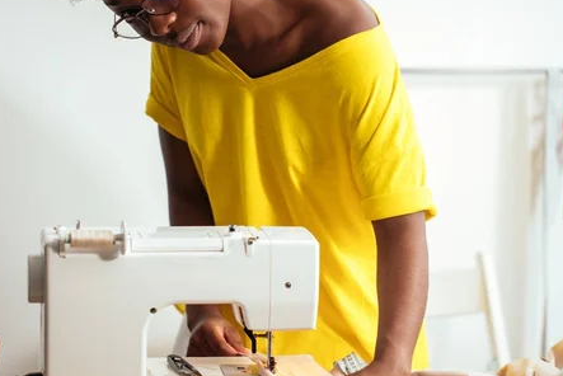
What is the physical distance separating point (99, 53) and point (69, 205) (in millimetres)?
323

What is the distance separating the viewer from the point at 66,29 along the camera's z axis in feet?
6.94

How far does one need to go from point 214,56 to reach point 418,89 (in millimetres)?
889

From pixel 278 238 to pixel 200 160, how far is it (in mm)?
406

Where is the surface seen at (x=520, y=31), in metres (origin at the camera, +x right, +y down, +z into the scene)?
(0.54, -0.35, 2.33)

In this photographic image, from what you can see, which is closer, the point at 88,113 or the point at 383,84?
the point at 383,84

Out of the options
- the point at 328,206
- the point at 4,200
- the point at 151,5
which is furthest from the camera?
the point at 4,200

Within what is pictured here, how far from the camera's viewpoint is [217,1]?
137 cm

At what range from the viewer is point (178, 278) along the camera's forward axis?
1202 mm

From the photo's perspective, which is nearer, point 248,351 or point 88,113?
point 248,351

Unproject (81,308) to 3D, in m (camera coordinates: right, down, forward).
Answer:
(-0.23, 0.14, 1.18)

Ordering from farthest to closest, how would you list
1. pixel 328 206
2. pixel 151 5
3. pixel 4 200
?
1. pixel 4 200
2. pixel 328 206
3. pixel 151 5

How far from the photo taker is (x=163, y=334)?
2.21 meters

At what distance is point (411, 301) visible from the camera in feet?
4.47

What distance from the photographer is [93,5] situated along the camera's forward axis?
212 cm

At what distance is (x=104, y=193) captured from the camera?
2159mm

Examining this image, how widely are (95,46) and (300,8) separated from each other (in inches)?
30.8

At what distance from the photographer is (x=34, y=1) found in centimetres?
209

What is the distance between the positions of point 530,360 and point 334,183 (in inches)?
14.9

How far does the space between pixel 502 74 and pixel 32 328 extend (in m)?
1.17

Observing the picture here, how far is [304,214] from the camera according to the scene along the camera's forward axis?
60.1 inches

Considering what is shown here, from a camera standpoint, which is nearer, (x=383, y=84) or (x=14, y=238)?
(x=383, y=84)

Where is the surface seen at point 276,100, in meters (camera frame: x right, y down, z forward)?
(-0.01, -0.13, 1.48)
